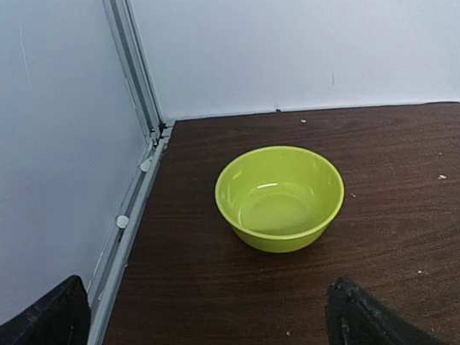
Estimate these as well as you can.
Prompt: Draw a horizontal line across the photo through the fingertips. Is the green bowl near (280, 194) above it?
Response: yes

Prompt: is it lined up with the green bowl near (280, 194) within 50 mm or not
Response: no

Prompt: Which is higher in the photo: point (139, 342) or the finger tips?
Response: the finger tips

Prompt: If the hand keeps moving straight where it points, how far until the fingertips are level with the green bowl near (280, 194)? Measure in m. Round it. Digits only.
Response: 0.18

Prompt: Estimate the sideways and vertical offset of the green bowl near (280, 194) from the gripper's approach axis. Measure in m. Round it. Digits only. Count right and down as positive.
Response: [0.07, 0.07]

